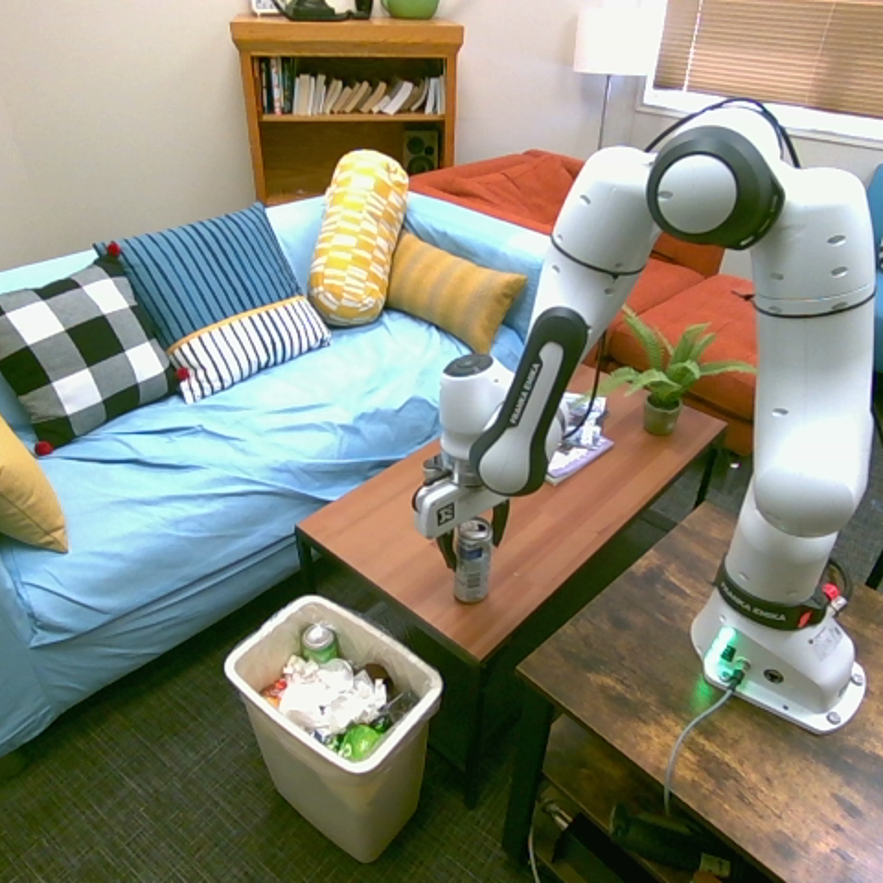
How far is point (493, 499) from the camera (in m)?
1.11
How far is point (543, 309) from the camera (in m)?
0.82
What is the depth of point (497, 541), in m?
1.18
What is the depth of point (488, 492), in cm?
109.1
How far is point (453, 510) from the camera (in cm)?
106.1
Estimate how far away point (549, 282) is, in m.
0.82
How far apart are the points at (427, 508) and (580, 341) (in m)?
0.35
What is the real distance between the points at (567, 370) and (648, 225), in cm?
17.3
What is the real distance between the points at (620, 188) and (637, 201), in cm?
2.2
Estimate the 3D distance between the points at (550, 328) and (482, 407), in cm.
19.2
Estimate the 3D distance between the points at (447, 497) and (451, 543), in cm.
9.7
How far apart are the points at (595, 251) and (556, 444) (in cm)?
25.7
